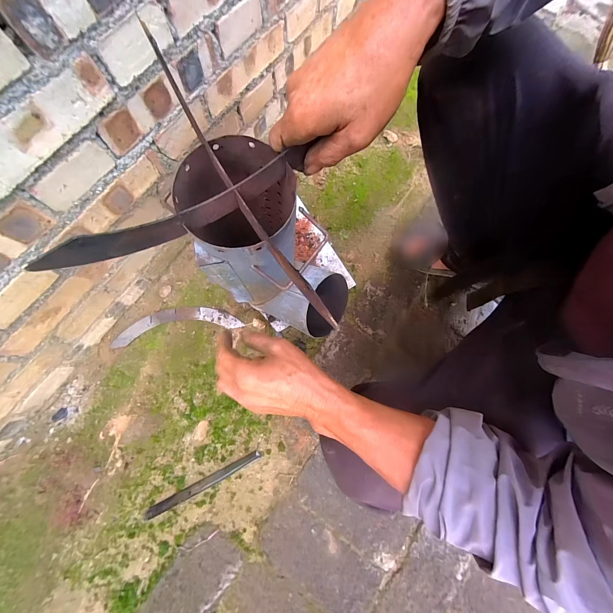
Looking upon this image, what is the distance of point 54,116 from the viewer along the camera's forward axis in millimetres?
305

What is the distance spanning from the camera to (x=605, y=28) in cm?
81.2

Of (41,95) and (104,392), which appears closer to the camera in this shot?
(41,95)

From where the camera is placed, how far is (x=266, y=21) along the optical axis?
19.40 inches

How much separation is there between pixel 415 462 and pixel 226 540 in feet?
1.686

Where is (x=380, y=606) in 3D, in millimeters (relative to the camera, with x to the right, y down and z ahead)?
(145, 586, 513)

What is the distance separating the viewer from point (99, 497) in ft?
1.793

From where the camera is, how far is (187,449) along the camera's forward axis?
0.573 m

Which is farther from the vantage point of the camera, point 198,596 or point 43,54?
point 198,596

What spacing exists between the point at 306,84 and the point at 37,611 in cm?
95.7

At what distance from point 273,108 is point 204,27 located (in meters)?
0.274

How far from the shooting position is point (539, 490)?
203 mm

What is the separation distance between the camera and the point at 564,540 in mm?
179

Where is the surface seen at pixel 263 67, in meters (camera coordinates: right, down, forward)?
(-0.089, -0.497, 0.546)

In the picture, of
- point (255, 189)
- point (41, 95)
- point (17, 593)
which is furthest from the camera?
point (17, 593)

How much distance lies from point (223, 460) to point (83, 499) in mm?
289

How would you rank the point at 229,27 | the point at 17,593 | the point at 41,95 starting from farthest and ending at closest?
1. the point at 17,593
2. the point at 229,27
3. the point at 41,95

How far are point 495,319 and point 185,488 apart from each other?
0.662m

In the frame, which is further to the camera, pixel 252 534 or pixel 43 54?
pixel 252 534

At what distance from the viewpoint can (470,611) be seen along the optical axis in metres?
0.521

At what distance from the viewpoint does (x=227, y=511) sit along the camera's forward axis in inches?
21.69

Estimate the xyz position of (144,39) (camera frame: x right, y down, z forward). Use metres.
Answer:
(-0.206, -0.340, 0.335)

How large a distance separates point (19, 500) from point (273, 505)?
1.665ft
